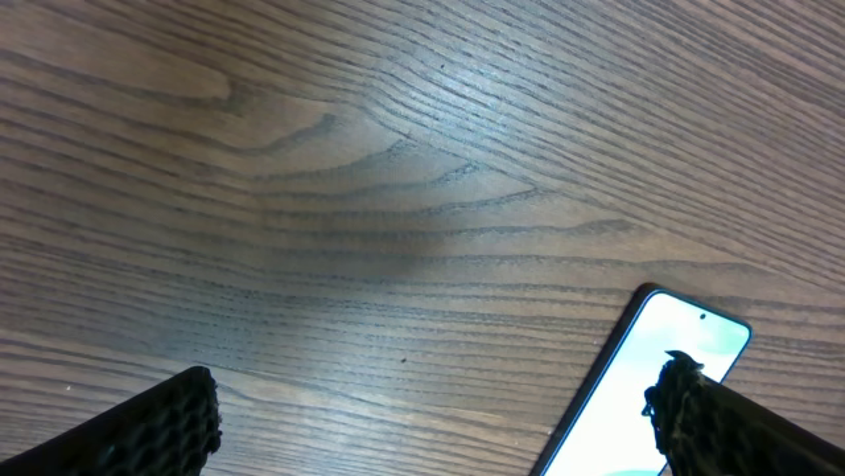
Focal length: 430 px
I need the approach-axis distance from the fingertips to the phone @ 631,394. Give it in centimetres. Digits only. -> 10.1
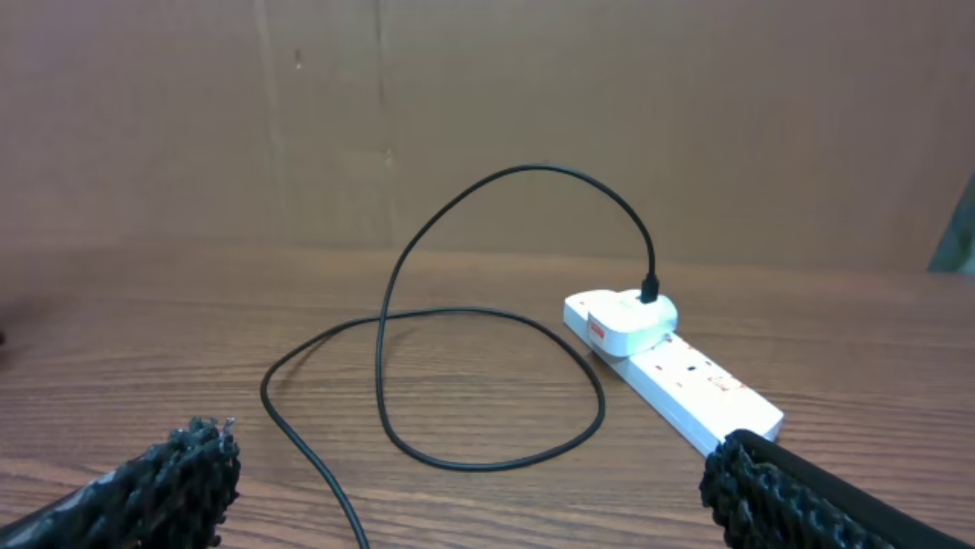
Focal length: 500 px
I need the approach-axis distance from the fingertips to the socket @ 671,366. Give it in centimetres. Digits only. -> 24.0
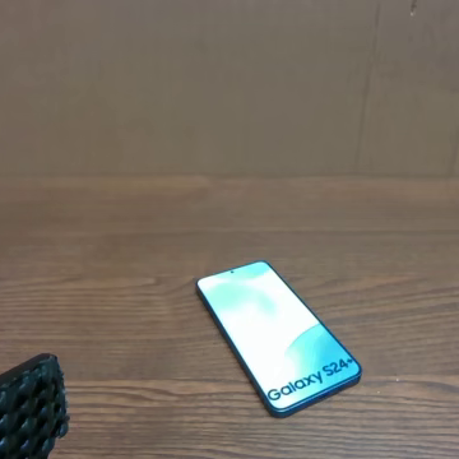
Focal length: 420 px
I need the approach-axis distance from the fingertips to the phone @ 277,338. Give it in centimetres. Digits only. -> 18.4
